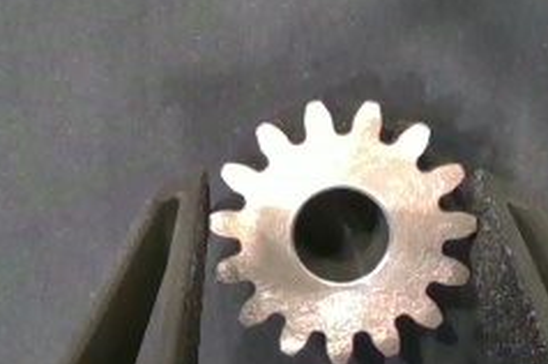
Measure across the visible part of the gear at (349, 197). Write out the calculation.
Real span ≈ 3.9 cm
Edge pixels: (319, 332), (371, 103)
Span in the image = √((371 − 319)² + (332 − 103)²) = 235 px
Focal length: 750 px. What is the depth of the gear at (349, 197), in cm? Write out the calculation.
Depth = focal length × real span ÷ span in the image = 750 × 3.9 ÷ 235 = 12.4 cm
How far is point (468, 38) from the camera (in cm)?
13.4
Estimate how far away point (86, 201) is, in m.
0.142
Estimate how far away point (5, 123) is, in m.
0.140
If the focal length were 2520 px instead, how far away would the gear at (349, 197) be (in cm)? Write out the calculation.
Depth = focal length × real span ÷ span in the image = 2520 × 3.9 ÷ 235 = 41.8 cm
